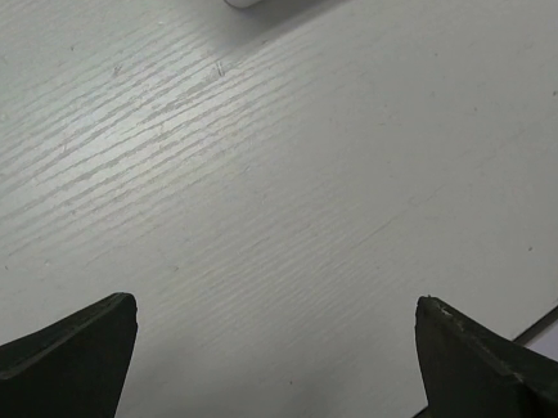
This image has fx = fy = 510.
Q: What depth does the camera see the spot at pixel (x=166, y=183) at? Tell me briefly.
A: About 24.3 centimetres.
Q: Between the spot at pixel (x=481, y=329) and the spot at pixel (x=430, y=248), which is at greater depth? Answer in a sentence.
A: The spot at pixel (x=430, y=248) is farther.
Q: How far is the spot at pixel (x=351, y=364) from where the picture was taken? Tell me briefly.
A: Looks like 25.2 centimetres.
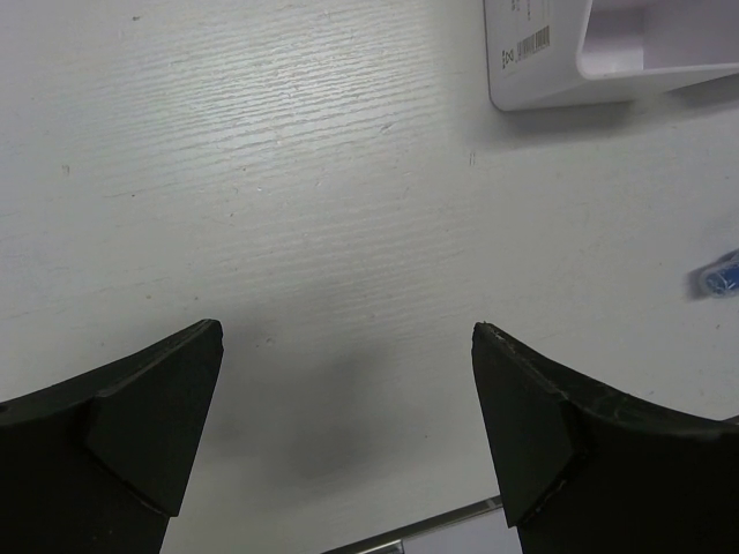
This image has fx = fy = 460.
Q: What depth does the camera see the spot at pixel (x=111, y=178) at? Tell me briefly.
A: About 20.9 centimetres.
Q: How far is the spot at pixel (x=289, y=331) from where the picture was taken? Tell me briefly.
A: Looks like 23.7 centimetres.
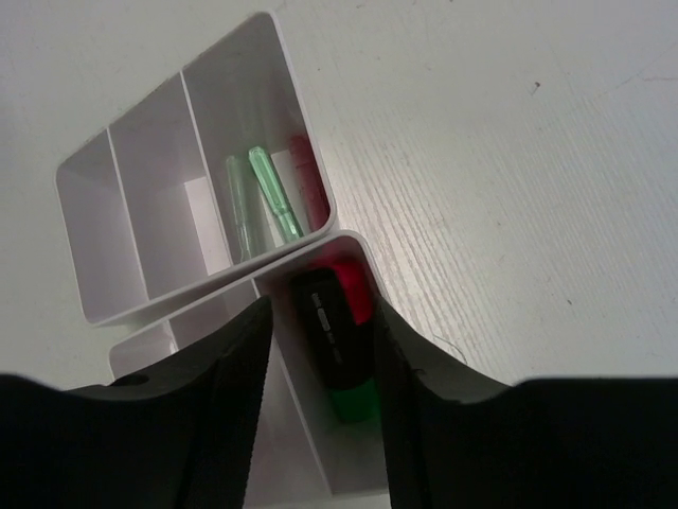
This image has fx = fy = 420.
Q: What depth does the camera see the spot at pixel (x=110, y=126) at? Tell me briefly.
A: About 20.6 centimetres.
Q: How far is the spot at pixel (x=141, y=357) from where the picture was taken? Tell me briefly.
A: Looks like 24.3 centimetres.
